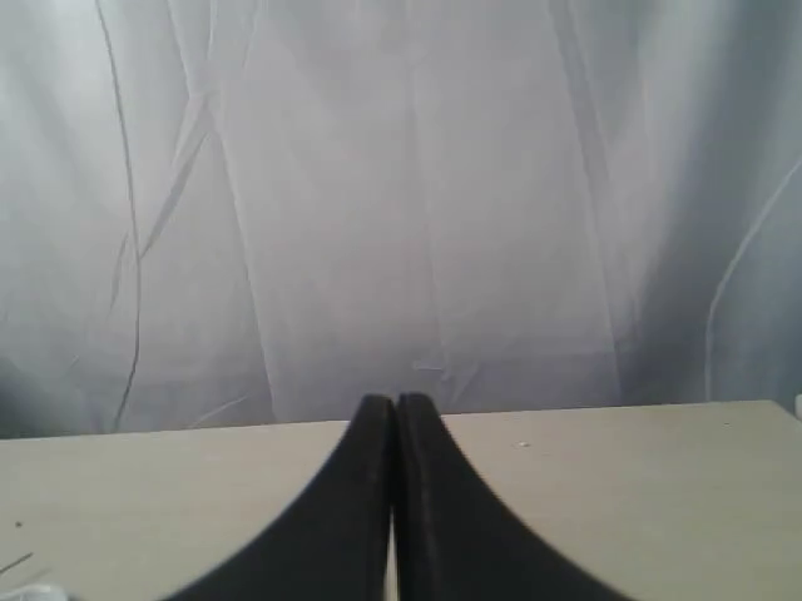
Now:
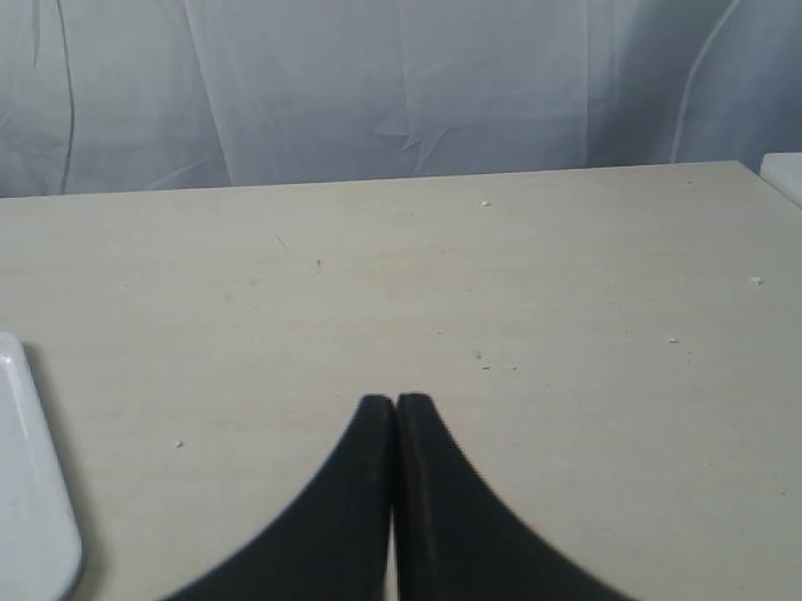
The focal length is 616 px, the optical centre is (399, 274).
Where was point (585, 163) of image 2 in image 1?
[619, 400]
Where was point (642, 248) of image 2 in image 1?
[684, 497]
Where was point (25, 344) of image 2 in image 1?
[64, 599]
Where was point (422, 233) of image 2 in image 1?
hidden
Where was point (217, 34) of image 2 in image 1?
[273, 285]
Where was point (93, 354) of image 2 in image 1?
out of view
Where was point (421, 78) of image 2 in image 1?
[454, 319]
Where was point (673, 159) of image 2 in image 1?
[707, 397]
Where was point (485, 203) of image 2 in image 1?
[521, 443]
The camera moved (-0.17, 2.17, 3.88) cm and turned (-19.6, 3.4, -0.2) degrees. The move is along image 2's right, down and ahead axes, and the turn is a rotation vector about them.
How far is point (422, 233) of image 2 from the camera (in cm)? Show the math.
Same point in image 1: hidden, so can't triangulate
Depth by eye: about 57.4 cm
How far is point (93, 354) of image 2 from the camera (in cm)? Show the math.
Same point in image 1: out of view, so can't triangulate
Depth by eye: about 44.5 cm
